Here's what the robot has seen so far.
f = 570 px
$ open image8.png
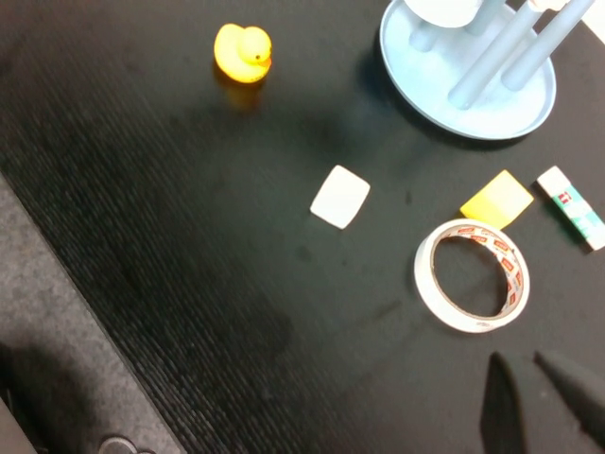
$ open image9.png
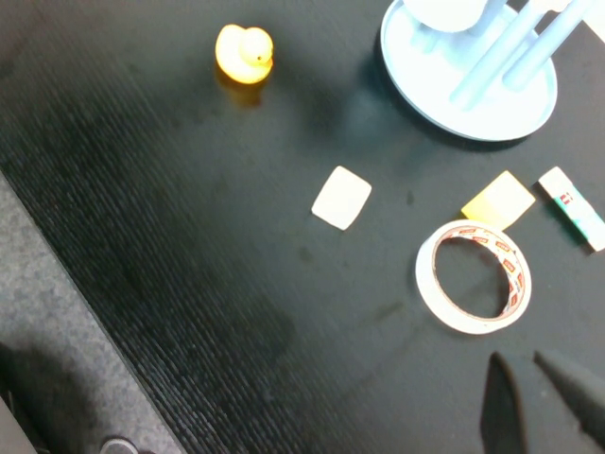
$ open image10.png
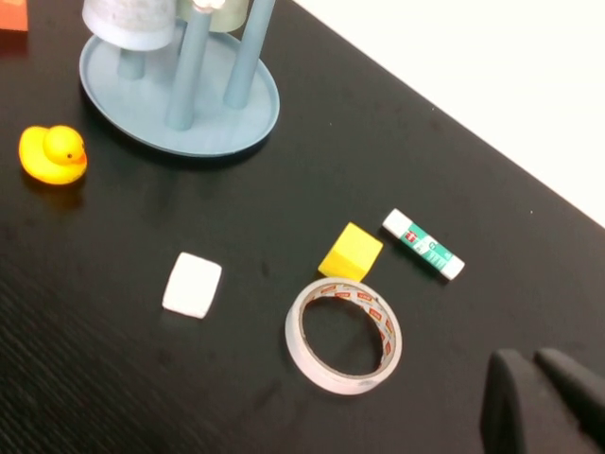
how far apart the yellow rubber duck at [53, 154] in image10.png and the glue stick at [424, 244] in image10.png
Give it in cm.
32.9

